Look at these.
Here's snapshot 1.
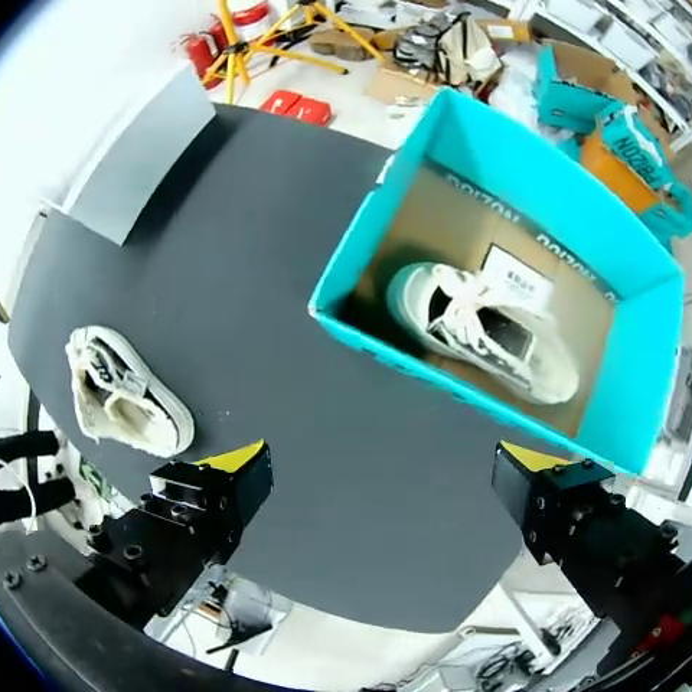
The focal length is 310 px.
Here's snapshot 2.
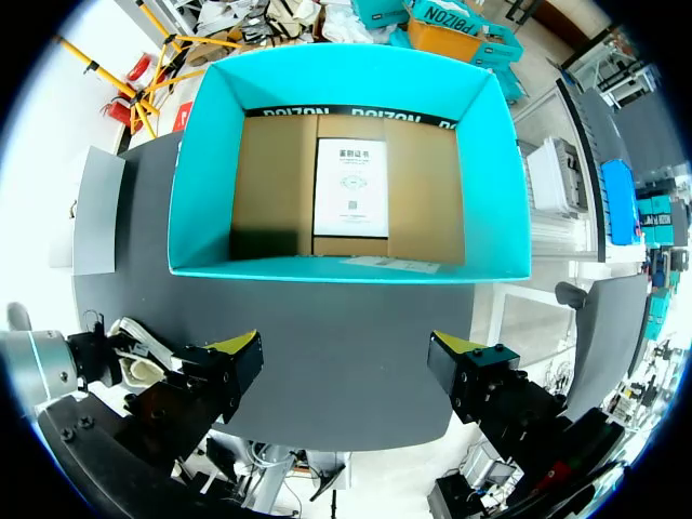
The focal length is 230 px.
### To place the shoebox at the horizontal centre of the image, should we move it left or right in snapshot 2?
right

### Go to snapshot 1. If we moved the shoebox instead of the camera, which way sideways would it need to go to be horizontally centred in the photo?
left

